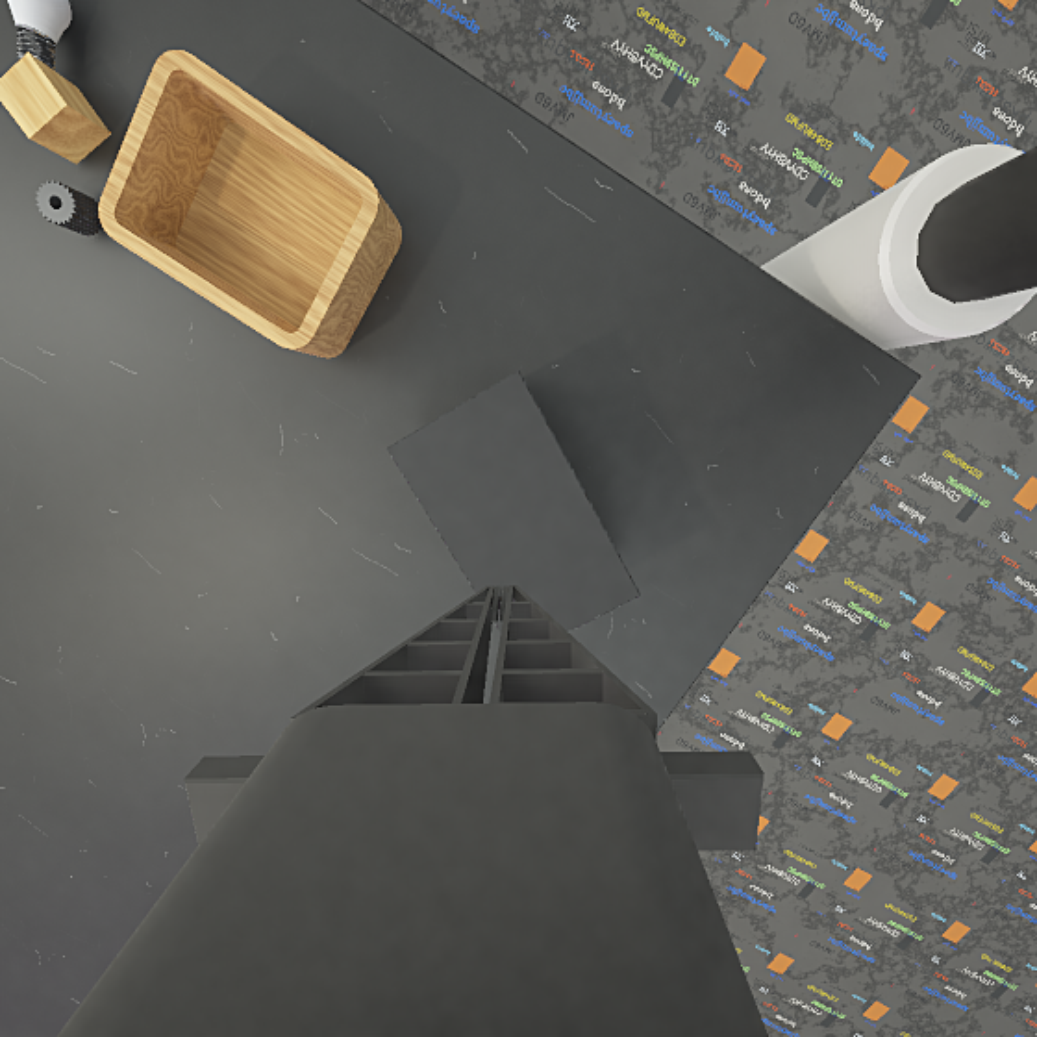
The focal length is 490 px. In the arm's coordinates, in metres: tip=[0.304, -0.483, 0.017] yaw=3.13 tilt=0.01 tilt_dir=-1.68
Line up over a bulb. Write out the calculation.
Bulb: at (39, 26)
Spot straight below the gripper: (508, 540)
Error right in the image ≈ -0.221 m
Error up in the image ≈ 0.246 m
Image right, in the arm's axes = (cos(yaw), sin(yaw)) = (cos(3.13), sin(3.13)) = (-1.000, 0.012)
Image up, in the arm's axes = (-sin(yaw), cos(yaw)) = (-0.012, -1.000)
Move = error right × image right + error up × image up = -0.221 × (-1.000, 0.012) + 0.246 × (-0.012, -1.000) = (0.218, -0.249) m
Goal = tip + move = (0.304, -0.483) + (0.218, -0.249) = (0.522, -0.732) m
Length of the move = √(0.218² + (-0.249)²) = 0.331 m
Lined up already (within 0.02 m)? 0.331 ≥ 0.02, so no
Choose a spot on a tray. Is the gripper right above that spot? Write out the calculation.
Tray: at (249, 210)
Spot straight below the gripper: (508, 540)
Error right in the image ≈ -0.138 m
Error up in the image ≈ 0.170 m
Image right, in the arm's axes = (cos(yaw), sin(yaw)) = (cos(3.13), sin(3.13)) = (-1.000, 0.012)
Image up, in the arm's axes = (-sin(yaw), cos(yaw)) = (-0.012, -1.000)
Move = error right × image right + error up × image up = -0.138 × (-1.000, 0.012) + 0.170 × (-0.012, -1.000) = (0.136, -0.172) m
Goal = tip + move = (0.304, -0.483) + (0.136, -0.172) = (0.440, -0.655) m
Length of the move = √(0.136² + (-0.172)²) = 0.219 m
Lined up (within 0.02 m)? 0.219 ≥ 0.02, so no
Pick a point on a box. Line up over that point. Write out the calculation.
Box: at (513, 504)
Spot straight below the gripper: (508, 540)
Error right in the image ≈ 0.003 m
Error up in the image ≈ 0.018 m
Image right, in the arm's axes = (cos(yaw), sin(yaw)) = (cos(3.13), sin(3.13)) = (-1.000, 0.012)
Image up, in the arm's axes = (-sin(yaw), cos(yaw)) = (-0.012, -1.000)
Move = error right × image right + error up × image up = 0.003 × (-1.000, 0.012) + 0.018 × (-0.012, -1.000) = (-0.003, -0.018) m
Goal = tip + move = (0.304, -0.483) + (-0.003, -0.018) = (0.301, -0.501) m
Length of the move = √((-0.003)² + (-0.018)²) = 0.018 m
Lined up already (within 0.02 m)? 0.018 < 0.02, so yes
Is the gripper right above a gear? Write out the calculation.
Gear: at (69, 208)
Spot straight below the gripper: (508, 540)
Error right in the image ≈ -0.224 m
Error up in the image ≈ 0.168 m
Image right, in the arm's axes = (cos(yaw), sin(yaw)) = (cos(3.13), sin(3.13)) = (-1.000, 0.012)
Image up, in the arm's axes = (-sin(yaw), cos(yaw)) = (-0.012, -1.000)
Move = error right × image right + error up × image up = -0.224 × (-1.000, 0.012) + 0.168 × (-0.012, -1.000) = (0.222, -0.171) m
Goal = tip + move = (0.304, -0.483) + (0.222, -0.171) = (0.526, -0.654) m
Length of the move = √(0.222² + (-0.171)²) = 0.280 m
Lined up (within 0.02 m)? 0.280 ≥ 0.02, so no
